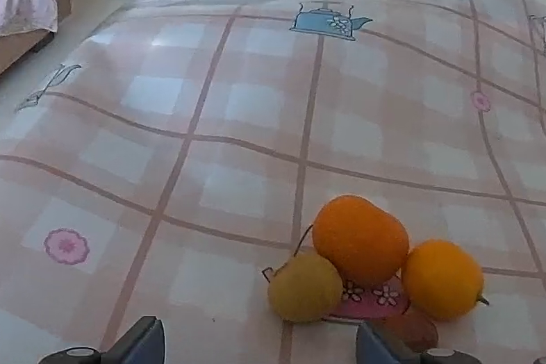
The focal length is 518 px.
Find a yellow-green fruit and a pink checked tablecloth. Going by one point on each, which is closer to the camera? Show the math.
Yellow-green fruit: at (305, 287), depth ~ 19.3 cm
Pink checked tablecloth: at (222, 125), depth ~ 28.9 cm
Compare the depths: 19.3 < 28.9
Answer: yellow-green fruit
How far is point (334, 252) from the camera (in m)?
0.20
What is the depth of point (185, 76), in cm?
31.1
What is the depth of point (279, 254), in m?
0.23
